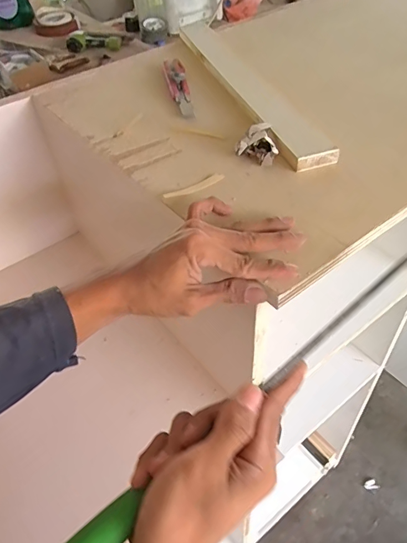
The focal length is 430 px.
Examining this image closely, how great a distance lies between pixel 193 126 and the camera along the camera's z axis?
1.818 ft

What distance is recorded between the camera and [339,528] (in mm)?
1236

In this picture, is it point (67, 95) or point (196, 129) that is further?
point (67, 95)

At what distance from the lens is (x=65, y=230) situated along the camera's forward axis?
0.818 m

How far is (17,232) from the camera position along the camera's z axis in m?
0.764

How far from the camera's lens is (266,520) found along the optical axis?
1.182 m

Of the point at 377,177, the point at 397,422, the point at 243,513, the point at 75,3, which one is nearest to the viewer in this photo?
the point at 243,513

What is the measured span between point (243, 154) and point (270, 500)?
1.060m

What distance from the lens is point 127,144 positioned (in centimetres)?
53.6

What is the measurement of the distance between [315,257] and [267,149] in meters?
0.158

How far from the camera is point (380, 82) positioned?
2.076 ft

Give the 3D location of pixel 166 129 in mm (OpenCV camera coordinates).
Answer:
(-47, -180, 546)

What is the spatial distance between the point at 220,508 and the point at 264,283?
0.178 m

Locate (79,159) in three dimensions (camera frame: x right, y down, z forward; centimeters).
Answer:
(-21.1, -18.9, 72.8)

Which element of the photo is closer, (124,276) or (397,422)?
(124,276)

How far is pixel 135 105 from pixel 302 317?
1.260ft

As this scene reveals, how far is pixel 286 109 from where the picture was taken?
55.3 centimetres

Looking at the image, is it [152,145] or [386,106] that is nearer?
[152,145]

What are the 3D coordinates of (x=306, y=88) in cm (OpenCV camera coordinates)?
(14.4, -25.6, 60.2)

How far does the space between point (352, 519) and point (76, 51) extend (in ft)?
5.742

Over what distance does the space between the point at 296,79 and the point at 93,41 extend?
1.195 m

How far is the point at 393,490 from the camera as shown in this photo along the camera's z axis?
128.3 centimetres

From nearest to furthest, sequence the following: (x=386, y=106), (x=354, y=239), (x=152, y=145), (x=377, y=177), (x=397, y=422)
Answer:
1. (x=354, y=239)
2. (x=377, y=177)
3. (x=152, y=145)
4. (x=386, y=106)
5. (x=397, y=422)
